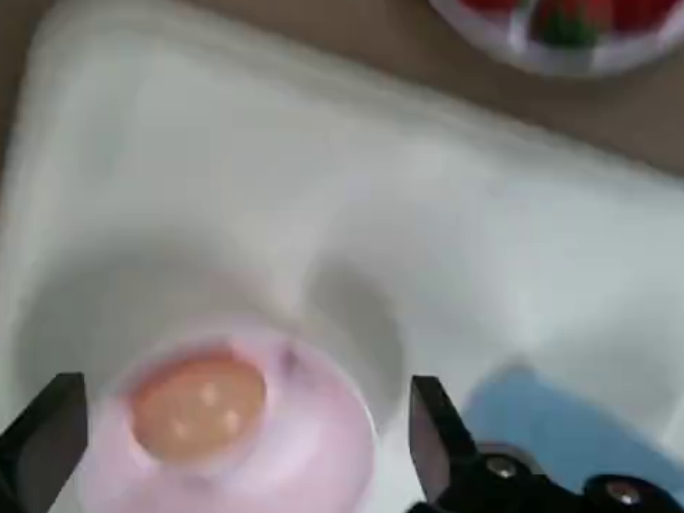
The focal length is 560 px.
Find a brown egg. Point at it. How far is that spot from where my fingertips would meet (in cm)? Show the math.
Where the fingertips would meet: at (251, 387), depth ≈ 15.6 cm
Brown egg: at (200, 403), depth ≈ 22.6 cm
Forward = object depth − fingertip depth = 22.6 − 15.6 = 7.0 cm
Right of the fingertips ≈ -2.5 cm
Down from the fingertips ≈ 2.9 cm
Straight-line distance = √(forward² + right² + down²) = √(7.0² + (-2.5)² + 2.9²) = 8.0 cm
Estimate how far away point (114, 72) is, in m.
0.22
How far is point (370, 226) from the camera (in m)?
0.25
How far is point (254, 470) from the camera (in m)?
0.26
